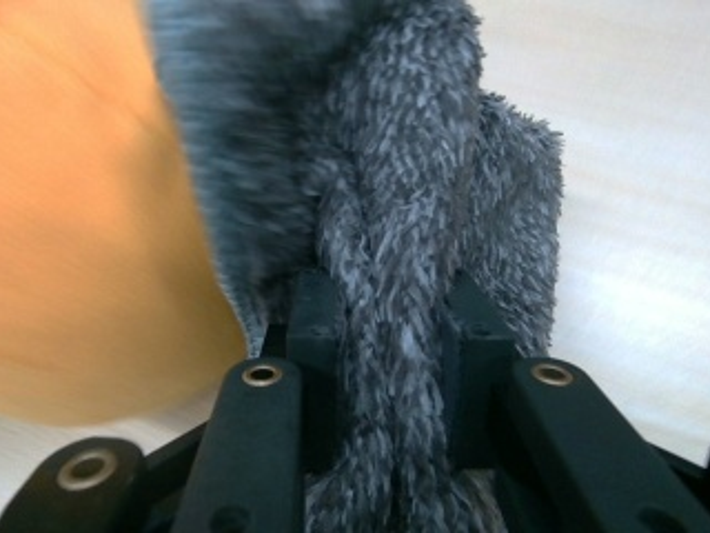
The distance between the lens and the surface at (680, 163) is 19 cm.
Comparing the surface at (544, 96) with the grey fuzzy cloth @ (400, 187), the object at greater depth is the surface at (544, 96).
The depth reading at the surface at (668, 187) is 19 cm.
